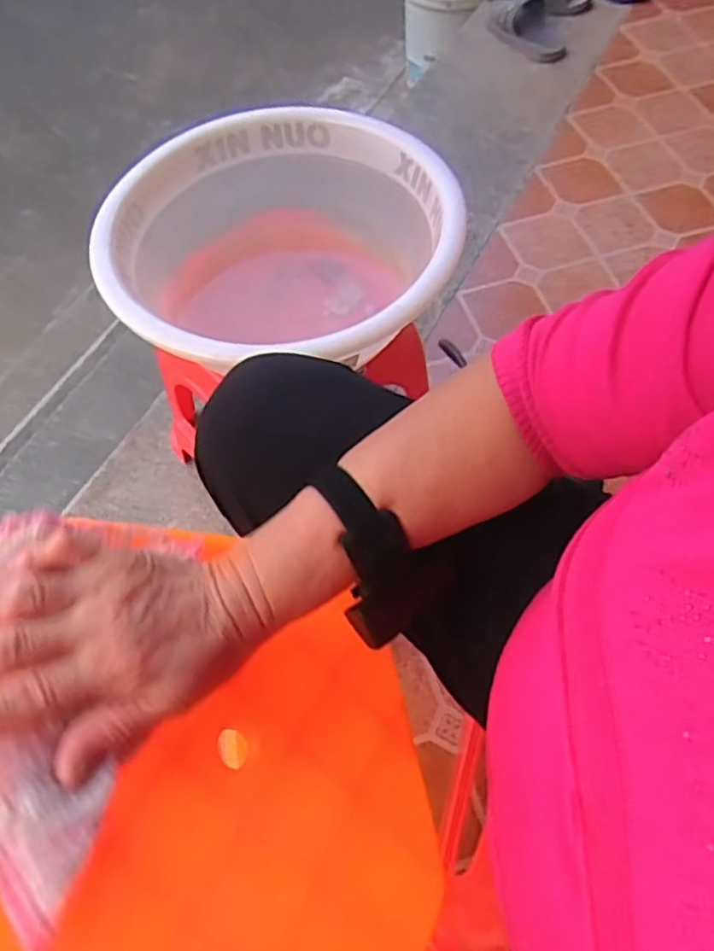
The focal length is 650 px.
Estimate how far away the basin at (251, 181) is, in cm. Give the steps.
Opposite edges: (87, 245), (465, 243)
True size ≈ 42.2 cm
Apparent size = sqrt((465 - 87)^2 + (245 - 243)^2) = 378 px
Depth = focal length * true size / apparent size = 650 * 42.2 / 378 = 72.6 cm
